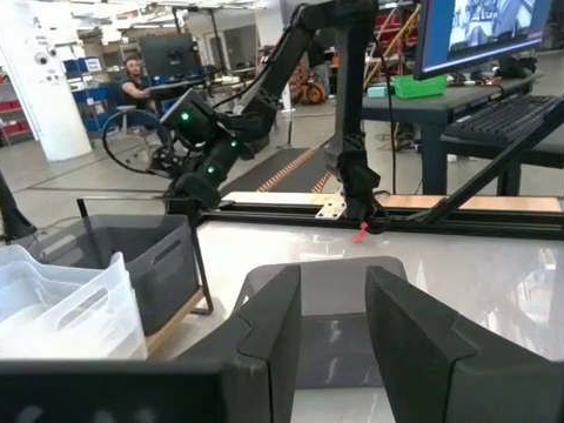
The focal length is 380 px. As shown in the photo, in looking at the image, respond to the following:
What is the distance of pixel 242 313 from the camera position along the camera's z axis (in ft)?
0.25

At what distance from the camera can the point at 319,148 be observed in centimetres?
433.8

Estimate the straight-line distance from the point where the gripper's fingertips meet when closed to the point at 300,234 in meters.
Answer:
0.65

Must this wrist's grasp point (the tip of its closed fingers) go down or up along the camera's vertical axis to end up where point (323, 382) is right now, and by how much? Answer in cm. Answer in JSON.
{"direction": "down", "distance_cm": 16.5}

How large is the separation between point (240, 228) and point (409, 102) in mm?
655

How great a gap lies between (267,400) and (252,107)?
0.57m

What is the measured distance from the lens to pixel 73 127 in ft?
17.01

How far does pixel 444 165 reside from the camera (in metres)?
1.08

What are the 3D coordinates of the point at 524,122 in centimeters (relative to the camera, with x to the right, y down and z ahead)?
(60.9, -22.3, 92.2)

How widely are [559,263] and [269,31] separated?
17.005 ft

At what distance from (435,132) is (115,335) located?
0.96m

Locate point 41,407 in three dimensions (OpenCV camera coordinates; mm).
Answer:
(-23, 19, 37)

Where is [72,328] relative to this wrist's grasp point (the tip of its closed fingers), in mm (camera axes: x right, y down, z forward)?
(-203, 85, 238)

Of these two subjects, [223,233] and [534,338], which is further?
[223,233]

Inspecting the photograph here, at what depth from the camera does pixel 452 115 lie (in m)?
1.02

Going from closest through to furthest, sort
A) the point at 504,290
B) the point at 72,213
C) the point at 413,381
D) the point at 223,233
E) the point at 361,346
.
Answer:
the point at 413,381
the point at 361,346
the point at 504,290
the point at 223,233
the point at 72,213

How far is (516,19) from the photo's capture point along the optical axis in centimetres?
107.6

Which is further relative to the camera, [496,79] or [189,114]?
[496,79]

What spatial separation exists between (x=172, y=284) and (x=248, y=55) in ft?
16.58

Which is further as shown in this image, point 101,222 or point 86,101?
point 86,101

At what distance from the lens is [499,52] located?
110.1 centimetres

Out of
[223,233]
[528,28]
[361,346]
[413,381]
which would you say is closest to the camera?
[413,381]

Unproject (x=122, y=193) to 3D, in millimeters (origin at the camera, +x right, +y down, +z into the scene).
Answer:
(-1575, -179, 3844)

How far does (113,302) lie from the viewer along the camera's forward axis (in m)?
0.39

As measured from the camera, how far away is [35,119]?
16.225 feet

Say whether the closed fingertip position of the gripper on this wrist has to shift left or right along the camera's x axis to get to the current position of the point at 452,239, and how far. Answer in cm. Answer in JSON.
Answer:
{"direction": "right", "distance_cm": 28.0}

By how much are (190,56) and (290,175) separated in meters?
1.93
